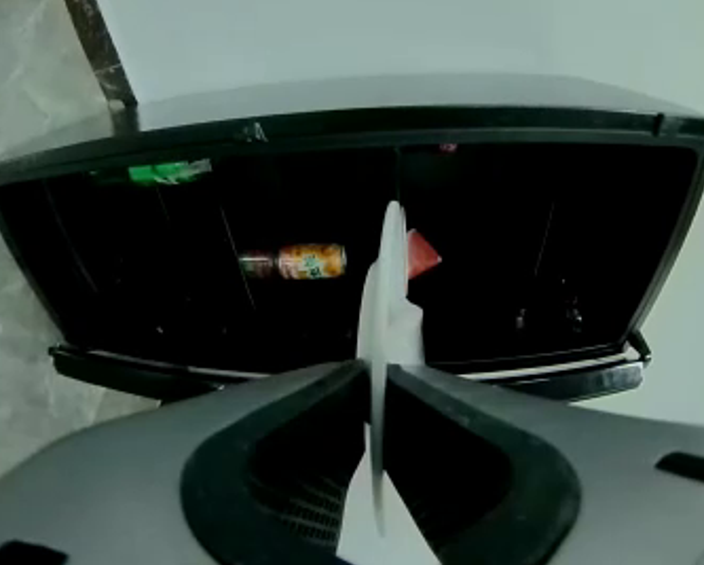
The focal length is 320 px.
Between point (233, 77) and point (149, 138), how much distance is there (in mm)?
341

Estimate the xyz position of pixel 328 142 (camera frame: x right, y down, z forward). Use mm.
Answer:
(-21, -118, 253)

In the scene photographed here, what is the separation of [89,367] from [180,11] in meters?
0.669

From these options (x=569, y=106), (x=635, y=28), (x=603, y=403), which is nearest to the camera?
(x=569, y=106)

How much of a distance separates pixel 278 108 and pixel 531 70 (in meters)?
0.488

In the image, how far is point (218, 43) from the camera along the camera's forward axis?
453mm

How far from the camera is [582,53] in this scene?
412 mm

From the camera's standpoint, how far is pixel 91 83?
20.26 inches

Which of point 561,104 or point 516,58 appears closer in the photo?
point 561,104

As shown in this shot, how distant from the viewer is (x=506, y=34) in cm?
40.5

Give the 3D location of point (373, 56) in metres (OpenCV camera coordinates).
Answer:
(0.035, -0.384, 0.455)

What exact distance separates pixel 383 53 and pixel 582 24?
0.382 metres

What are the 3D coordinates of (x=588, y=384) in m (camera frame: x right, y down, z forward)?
(0.341, 0.163, 0.406)

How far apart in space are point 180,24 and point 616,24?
32.74 inches

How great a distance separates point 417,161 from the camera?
49.2cm

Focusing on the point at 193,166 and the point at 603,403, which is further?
the point at 603,403

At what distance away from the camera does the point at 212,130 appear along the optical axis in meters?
0.252

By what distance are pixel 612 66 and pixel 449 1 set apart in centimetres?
36.5

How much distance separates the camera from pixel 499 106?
221mm

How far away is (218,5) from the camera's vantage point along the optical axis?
1.319ft

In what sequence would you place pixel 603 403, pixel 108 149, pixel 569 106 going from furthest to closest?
pixel 603 403 → pixel 108 149 → pixel 569 106

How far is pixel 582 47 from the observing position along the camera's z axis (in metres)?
0.403

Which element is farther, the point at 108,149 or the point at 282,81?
the point at 282,81
